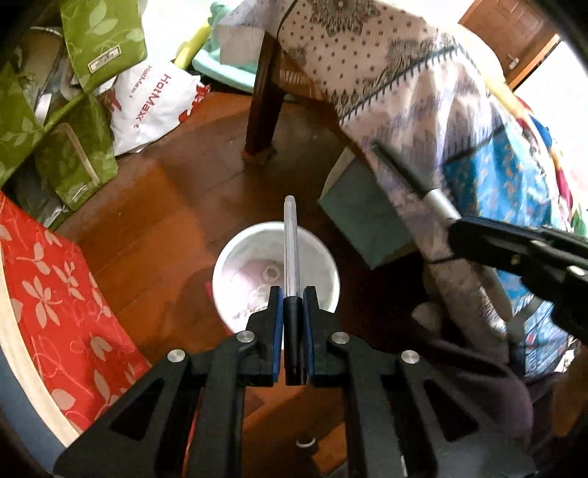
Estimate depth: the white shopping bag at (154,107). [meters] 0.450
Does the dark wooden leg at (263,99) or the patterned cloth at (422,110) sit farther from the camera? dark wooden leg
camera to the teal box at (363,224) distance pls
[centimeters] 51.8
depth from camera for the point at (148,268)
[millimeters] 436
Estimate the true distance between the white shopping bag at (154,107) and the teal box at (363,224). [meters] 0.638
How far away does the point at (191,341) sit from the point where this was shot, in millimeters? 414
